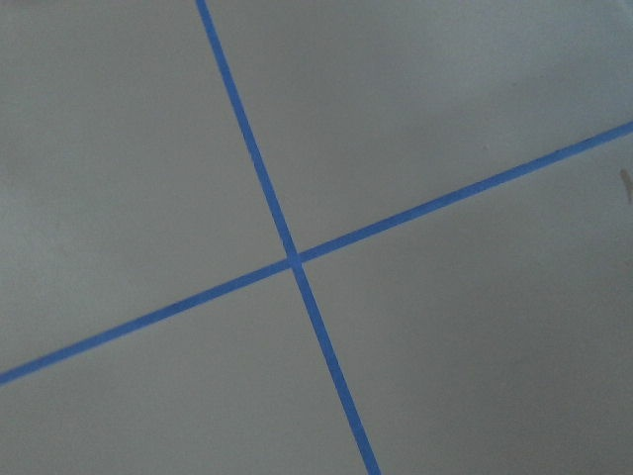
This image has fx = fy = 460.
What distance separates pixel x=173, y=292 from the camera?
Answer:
42.3 cm
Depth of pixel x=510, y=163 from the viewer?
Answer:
43.1 cm
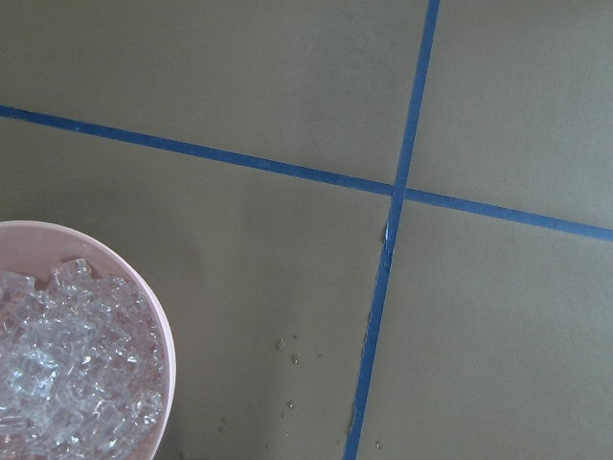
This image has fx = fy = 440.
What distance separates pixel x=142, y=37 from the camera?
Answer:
40.5 cm
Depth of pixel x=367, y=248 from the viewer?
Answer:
38.0 cm
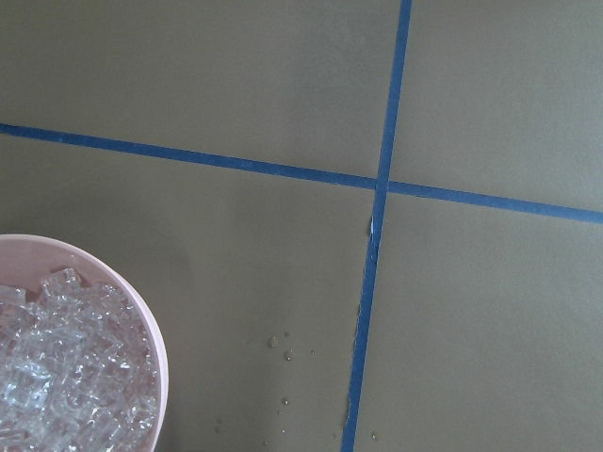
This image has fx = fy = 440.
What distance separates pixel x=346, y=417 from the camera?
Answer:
35.7 cm
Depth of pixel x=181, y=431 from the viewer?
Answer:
35.5 cm
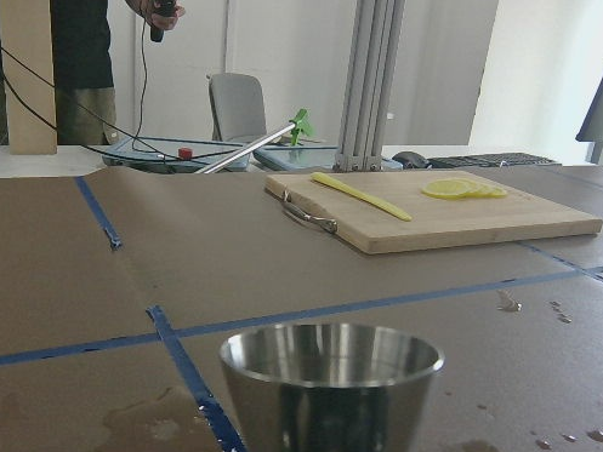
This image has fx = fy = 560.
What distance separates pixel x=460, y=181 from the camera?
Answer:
73.0 cm
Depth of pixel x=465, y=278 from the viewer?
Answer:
49.4 cm
